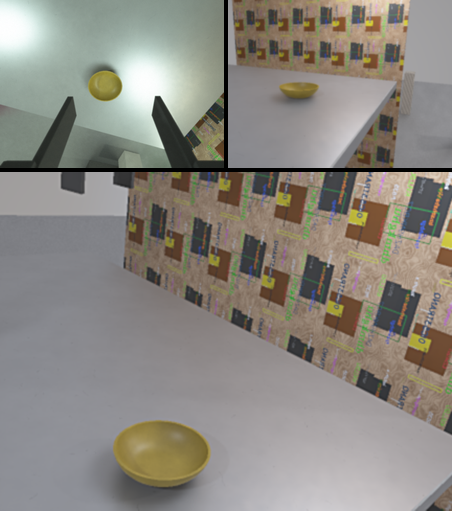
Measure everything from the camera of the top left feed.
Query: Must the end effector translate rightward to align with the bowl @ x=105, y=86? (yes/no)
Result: no
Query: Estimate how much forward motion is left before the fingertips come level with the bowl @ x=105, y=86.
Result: I'd say 26.8 cm.
